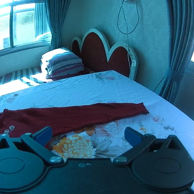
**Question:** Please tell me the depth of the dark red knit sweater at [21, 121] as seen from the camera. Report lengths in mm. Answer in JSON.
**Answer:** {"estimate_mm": 331}

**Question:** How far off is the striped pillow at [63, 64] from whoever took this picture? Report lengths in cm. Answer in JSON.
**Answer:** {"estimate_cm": 129.6}

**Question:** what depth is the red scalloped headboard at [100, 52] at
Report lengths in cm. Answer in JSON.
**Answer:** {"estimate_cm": 131.1}

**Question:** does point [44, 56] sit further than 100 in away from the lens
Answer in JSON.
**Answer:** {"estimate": false}

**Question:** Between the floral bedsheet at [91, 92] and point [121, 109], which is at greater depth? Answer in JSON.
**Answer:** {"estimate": "floral bedsheet at [91, 92]"}

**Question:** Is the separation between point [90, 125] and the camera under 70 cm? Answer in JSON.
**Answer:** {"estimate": true}

